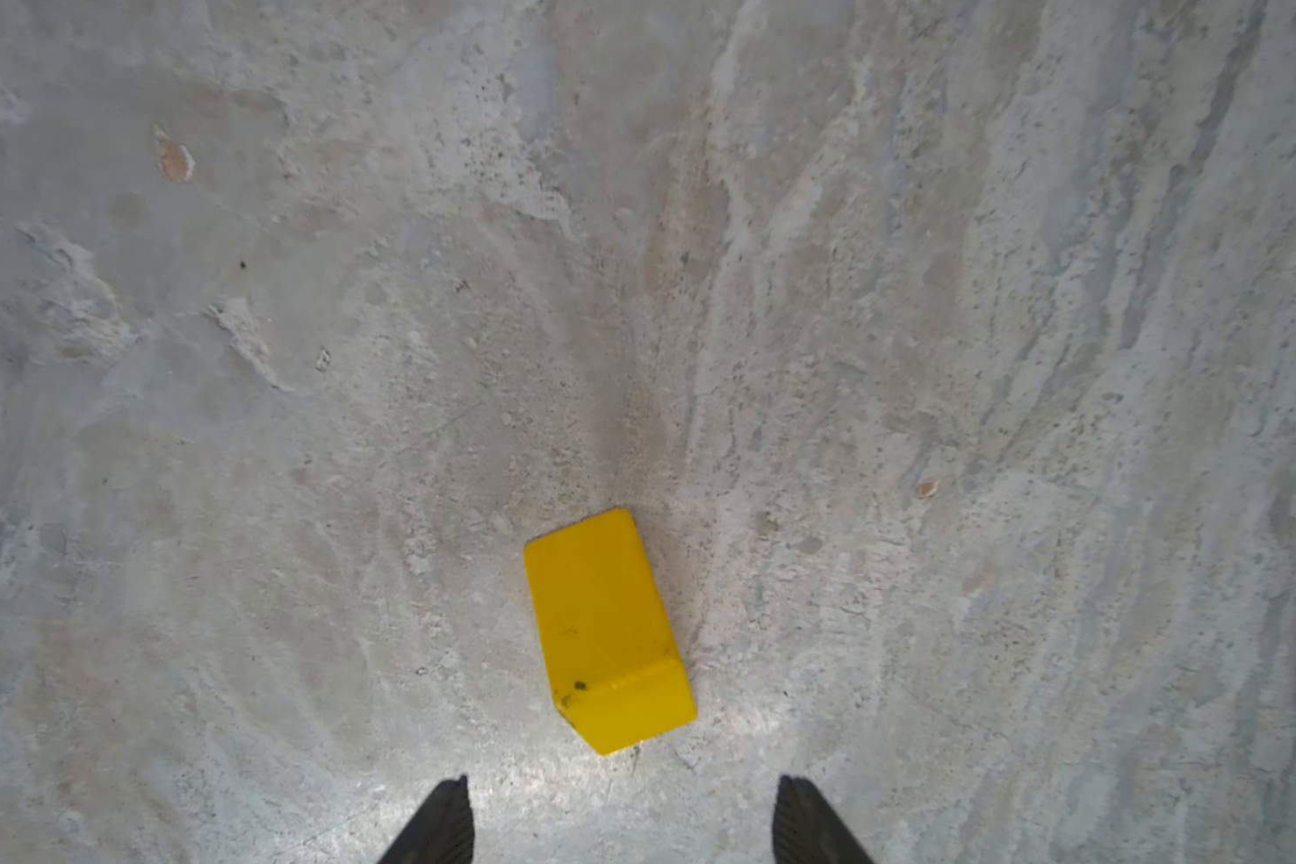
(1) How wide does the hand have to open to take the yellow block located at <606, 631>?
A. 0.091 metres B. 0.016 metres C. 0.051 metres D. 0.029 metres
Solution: D
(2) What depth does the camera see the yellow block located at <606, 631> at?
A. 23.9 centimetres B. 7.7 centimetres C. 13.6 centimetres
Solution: C
